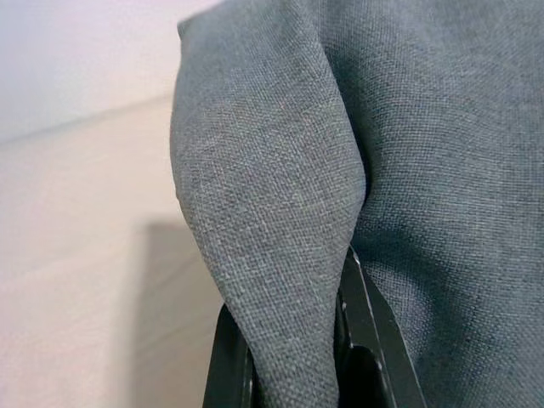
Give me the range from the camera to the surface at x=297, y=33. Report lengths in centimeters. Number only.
9.8
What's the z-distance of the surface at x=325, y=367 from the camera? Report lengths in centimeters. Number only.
6.3
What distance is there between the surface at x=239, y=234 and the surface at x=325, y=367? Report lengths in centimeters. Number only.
2.9
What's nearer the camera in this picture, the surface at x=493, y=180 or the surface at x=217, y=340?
surface at x=217, y=340
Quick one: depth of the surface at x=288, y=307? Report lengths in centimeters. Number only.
6.3
